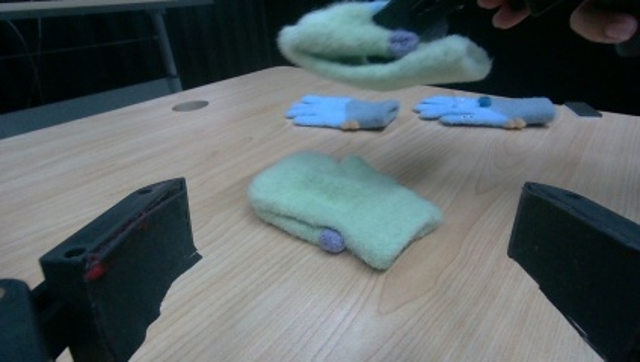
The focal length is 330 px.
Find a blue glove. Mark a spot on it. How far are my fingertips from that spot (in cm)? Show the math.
Where the fingertips would meet: pixel (347, 203), depth ≈ 11.4 cm
Blue glove: pixel (344, 113), depth ≈ 36.5 cm
Forward = object depth - fingertip depth = 36.5 - 11.4 = 25.1 cm
Right of the fingertips ≈ 1.8 cm
Down from the fingertips ≈ -8.3 cm
Distance = √(forward² + right² + down²) = √(25.1² + 1.8² + (-8.3)²) = 26.5 cm
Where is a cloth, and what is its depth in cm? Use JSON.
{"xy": [323, 198], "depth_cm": 20.5}
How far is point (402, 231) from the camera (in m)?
0.179
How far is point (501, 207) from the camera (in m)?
0.220
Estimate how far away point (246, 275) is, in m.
0.179
